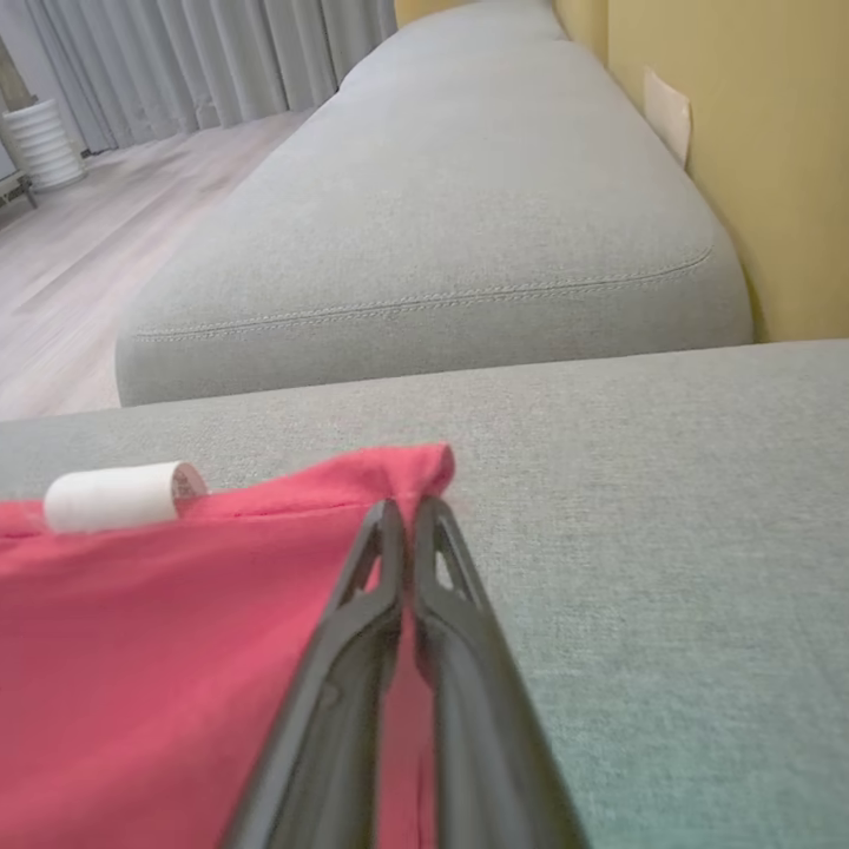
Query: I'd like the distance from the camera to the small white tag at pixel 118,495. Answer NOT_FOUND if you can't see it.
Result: 4.1 in
